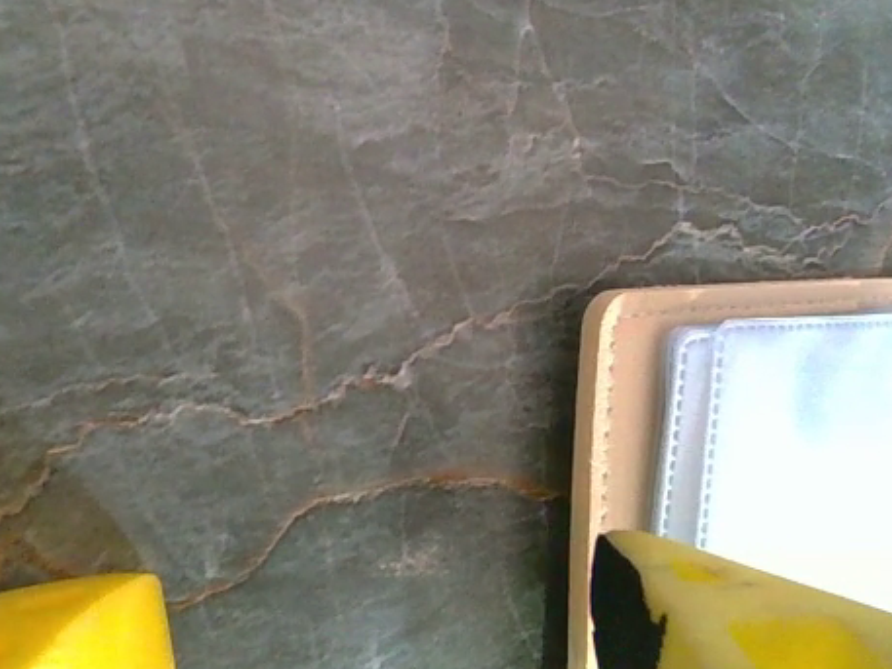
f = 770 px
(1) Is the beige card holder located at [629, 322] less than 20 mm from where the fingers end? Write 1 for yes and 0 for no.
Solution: 0
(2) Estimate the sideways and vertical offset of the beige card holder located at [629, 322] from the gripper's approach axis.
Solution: 33 mm to the right, 24 mm up
